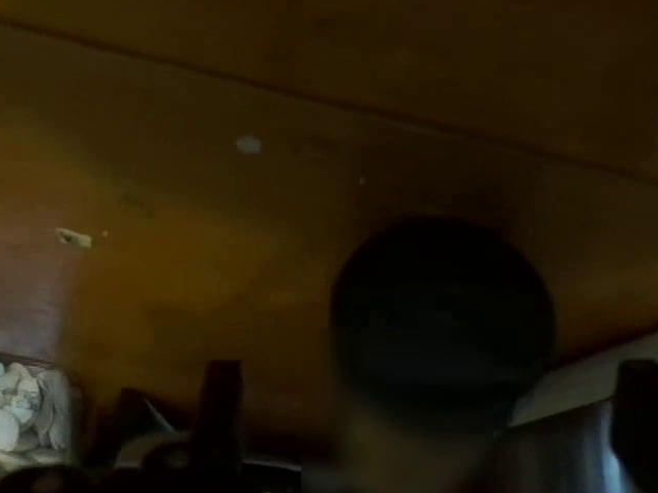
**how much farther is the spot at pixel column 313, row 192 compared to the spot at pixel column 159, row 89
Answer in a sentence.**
The spot at pixel column 313, row 192 is farther by 0.9 inches.

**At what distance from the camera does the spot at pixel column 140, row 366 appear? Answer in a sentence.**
It's roughly 10.1 inches from the lens.

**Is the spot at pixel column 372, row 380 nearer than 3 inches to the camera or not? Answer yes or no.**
No.

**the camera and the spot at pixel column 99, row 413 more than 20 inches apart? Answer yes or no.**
No.

